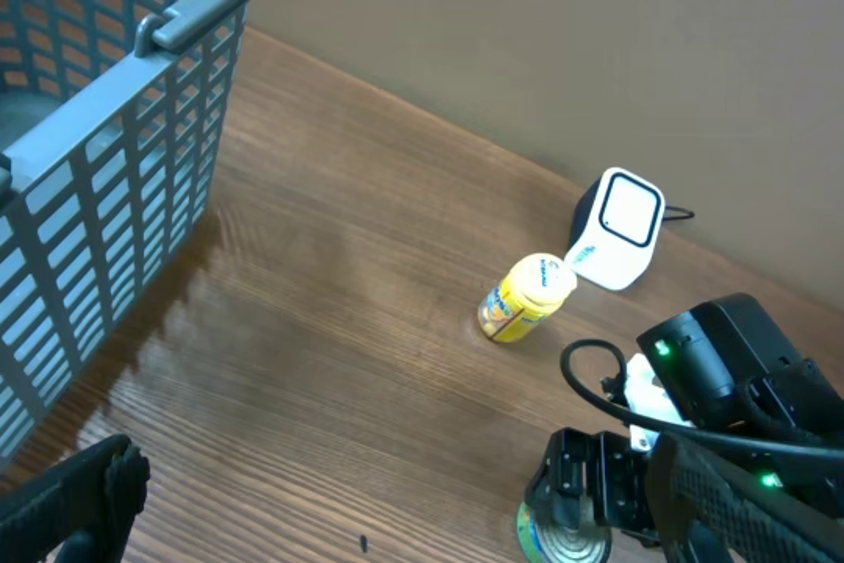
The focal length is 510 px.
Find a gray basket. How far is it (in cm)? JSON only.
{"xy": [39, 232], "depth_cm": 22.7}
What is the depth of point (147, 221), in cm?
33.4
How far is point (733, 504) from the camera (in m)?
0.07
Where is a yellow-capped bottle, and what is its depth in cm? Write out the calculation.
Position in the image: (529, 296)
Endpoints: (505, 278), (544, 318)
Size in the image = √((544 − 505)² + (318 − 278)²) = 56 px
Real size ≈ 5.3 cm
Depth = focal length × real size / size in the image = 510 × 5.3 / 56 = 48.3 cm
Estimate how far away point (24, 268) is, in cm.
22.9
